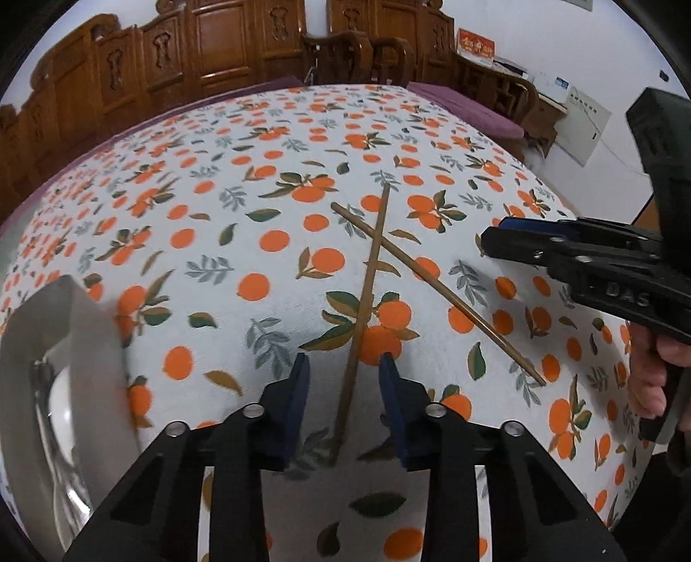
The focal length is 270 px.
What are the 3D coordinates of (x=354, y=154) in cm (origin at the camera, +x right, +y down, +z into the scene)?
(1.1, -15.2, 26.0)

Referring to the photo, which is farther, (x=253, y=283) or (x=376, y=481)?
(x=253, y=283)

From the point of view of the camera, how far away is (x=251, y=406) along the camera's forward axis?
0.260 ft

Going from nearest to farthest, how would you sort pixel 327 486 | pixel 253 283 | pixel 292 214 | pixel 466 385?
pixel 327 486 → pixel 466 385 → pixel 253 283 → pixel 292 214

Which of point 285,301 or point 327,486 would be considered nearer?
point 327,486

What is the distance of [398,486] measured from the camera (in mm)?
106

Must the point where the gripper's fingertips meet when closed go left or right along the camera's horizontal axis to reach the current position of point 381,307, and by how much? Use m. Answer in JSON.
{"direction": "right", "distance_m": 0.023}

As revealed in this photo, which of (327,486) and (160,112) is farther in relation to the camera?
(160,112)

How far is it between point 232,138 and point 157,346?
27.3cm

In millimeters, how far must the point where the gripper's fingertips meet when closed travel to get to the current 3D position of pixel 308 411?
31

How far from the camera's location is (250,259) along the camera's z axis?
173 millimetres

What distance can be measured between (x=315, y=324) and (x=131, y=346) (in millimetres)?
126

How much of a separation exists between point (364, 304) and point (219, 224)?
131 millimetres

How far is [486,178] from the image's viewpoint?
0.26 metres

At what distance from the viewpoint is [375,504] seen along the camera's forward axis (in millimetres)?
100

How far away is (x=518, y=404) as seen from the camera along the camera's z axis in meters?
0.13

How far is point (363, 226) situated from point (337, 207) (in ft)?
0.09

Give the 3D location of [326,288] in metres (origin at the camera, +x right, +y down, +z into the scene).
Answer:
(-0.012, -0.003, 0.165)

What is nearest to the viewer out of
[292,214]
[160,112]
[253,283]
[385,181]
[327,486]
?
[327,486]

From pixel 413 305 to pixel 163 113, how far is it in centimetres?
114.7

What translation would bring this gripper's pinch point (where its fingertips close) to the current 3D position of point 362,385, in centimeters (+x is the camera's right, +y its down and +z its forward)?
(1.0, 1.3, 0.4)

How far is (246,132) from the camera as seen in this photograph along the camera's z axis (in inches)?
11.22

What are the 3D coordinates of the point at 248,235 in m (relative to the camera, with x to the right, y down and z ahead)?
(-0.072, -0.043, 0.184)

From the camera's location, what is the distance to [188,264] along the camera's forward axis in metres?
0.17

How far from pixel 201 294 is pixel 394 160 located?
0.759 feet

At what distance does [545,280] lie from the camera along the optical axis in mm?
186

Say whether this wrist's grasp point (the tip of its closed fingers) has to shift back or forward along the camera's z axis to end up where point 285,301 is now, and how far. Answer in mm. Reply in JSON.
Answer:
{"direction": "forward", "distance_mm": 27}
